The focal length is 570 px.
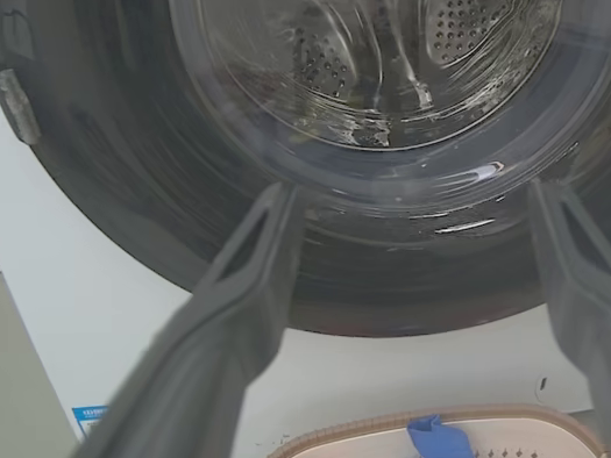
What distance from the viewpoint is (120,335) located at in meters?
0.526

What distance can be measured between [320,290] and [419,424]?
0.156m

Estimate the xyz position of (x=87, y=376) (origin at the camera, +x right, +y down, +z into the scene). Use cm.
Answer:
(-18.0, 12.3, 55.6)

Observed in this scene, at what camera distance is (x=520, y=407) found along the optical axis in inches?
19.39

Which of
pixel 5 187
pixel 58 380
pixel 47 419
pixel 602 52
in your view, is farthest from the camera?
pixel 47 419

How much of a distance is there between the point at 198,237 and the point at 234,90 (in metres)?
0.106

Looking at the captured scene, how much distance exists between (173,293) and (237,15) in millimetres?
227

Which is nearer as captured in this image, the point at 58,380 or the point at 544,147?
the point at 544,147

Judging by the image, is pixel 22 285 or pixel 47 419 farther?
pixel 47 419

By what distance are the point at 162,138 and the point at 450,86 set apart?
0.216 meters

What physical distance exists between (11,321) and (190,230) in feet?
2.013

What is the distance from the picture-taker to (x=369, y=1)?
401 millimetres

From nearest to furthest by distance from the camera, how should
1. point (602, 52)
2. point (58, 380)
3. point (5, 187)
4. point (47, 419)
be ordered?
1. point (602, 52)
2. point (5, 187)
3. point (58, 380)
4. point (47, 419)

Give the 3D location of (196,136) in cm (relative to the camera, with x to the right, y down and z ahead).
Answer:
(-7.3, -6.4, 41.0)

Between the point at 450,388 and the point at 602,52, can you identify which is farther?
the point at 450,388

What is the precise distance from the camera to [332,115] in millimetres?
451

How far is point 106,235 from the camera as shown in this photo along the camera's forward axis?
42.9cm

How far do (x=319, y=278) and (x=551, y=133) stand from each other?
0.688 ft

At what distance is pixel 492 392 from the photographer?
0.586 m

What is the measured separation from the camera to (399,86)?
0.441m

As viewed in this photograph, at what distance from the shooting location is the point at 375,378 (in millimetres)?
565

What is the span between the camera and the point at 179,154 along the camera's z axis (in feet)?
1.332

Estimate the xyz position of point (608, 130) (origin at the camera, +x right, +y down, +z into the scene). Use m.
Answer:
(0.216, -0.069, 0.376)
